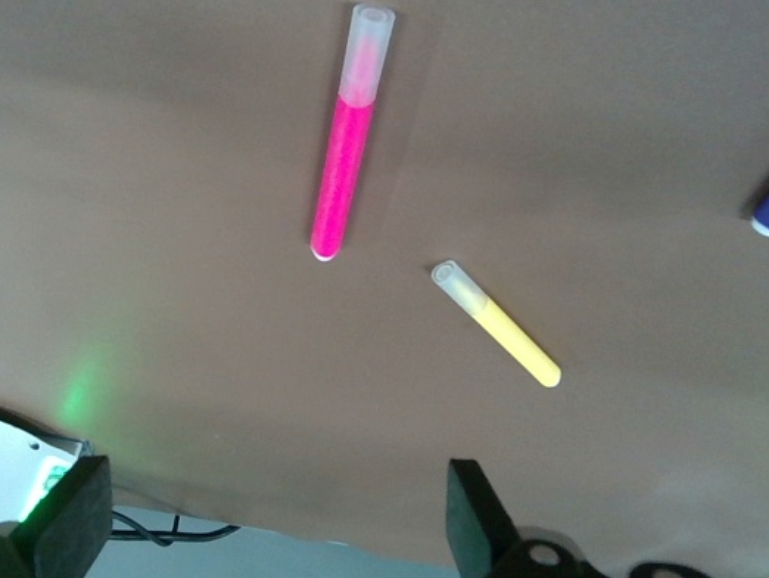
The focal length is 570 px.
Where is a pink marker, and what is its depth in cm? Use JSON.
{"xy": [371, 27], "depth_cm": 20.9}
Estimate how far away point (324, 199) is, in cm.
27.2
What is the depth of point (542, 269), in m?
0.306
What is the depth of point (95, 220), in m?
0.318
